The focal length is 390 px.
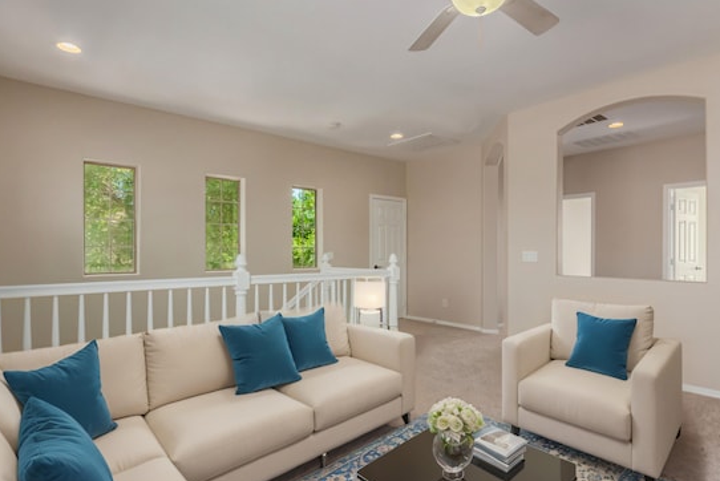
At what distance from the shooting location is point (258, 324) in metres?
2.52

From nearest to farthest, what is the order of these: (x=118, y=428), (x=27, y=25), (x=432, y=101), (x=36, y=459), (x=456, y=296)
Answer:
1. (x=36, y=459)
2. (x=118, y=428)
3. (x=27, y=25)
4. (x=432, y=101)
5. (x=456, y=296)

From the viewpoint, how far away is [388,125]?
502 centimetres

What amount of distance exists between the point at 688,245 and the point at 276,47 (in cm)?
593

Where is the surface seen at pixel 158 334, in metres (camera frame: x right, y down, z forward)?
(-1.15, 0.53, 2.28)

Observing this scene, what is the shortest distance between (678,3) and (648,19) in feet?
0.62

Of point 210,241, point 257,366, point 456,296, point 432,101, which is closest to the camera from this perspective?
point 257,366

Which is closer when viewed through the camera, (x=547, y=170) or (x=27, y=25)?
(x=27, y=25)

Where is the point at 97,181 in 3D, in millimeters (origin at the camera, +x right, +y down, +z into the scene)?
(-2765, -626, 4223)

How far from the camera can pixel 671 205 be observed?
5351 mm

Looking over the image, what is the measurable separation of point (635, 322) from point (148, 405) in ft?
9.67

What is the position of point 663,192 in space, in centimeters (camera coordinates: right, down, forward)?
(422, -68, 540)

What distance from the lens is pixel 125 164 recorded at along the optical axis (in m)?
4.29

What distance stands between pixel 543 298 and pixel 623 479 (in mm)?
2339

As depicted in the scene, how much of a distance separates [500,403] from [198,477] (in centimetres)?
228

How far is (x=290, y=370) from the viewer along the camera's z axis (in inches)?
96.1

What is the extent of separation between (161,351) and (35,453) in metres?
1.17

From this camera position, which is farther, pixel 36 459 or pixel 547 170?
pixel 547 170

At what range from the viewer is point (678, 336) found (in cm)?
341

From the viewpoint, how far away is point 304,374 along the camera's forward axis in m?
2.59

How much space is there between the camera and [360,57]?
3227mm

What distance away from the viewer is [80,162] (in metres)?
4.02

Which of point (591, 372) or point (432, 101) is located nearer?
point (591, 372)
